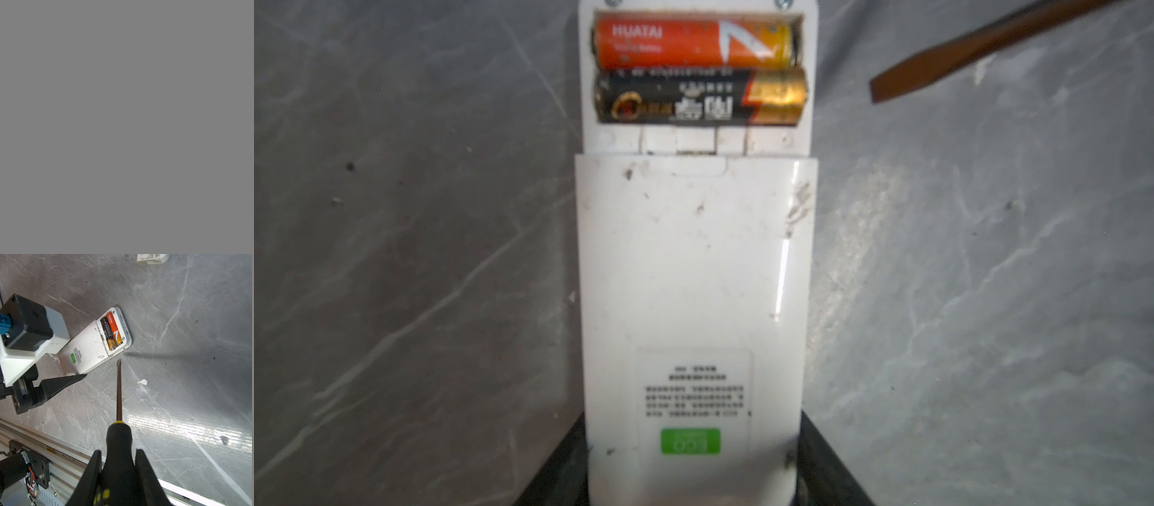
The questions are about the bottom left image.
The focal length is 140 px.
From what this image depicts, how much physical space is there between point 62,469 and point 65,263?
0.384 meters

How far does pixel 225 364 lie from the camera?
5.73 inches

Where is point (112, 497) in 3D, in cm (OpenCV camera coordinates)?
(-0.6, 4.7, 6.1)

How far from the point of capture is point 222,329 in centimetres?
14.3

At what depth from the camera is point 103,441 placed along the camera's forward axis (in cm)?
23.8

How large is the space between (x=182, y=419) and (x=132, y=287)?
0.549 feet

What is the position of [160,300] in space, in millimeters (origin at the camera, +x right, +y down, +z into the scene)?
(40, -88, 168)

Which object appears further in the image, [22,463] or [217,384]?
[22,463]

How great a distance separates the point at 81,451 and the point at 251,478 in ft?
0.807

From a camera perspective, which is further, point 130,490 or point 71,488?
point 71,488

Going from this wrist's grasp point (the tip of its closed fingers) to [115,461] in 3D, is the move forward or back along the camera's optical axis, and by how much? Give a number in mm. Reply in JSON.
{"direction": "back", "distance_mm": 20}

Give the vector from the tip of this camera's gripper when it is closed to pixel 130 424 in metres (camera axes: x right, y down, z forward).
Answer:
(0.012, 0.012, 0.112)

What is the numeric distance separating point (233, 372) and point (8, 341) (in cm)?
20.1

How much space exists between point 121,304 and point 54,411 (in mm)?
245

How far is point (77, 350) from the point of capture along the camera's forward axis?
22.1cm

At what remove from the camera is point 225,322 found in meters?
0.142

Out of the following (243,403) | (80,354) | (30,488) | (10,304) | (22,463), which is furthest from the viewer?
(30,488)

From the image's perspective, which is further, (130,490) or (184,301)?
(184,301)

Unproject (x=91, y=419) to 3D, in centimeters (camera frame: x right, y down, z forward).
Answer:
(-6.1, 6.4, 24.6)

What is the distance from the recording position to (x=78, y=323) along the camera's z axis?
0.237m

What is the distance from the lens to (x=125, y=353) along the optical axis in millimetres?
199

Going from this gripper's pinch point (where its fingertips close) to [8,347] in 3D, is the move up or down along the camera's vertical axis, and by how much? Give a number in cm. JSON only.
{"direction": "up", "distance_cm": 7.2}

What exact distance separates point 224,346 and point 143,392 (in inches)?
3.90

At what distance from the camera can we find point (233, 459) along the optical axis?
15.2cm

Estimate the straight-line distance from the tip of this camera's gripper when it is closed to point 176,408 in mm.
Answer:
103

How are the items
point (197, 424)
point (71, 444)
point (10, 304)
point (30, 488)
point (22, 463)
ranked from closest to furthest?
point (10, 304), point (197, 424), point (71, 444), point (22, 463), point (30, 488)

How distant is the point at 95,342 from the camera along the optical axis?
20.1cm
